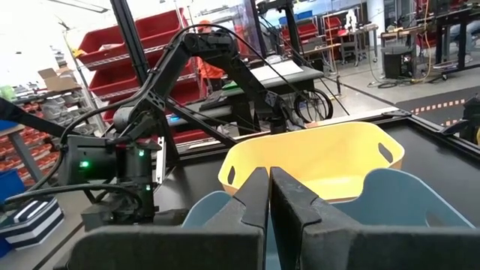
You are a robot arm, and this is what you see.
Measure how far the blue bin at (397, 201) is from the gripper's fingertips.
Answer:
11.2 in from the fingertips.
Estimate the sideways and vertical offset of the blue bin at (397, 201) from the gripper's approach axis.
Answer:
Move 7.5 in right and 5.2 in down.
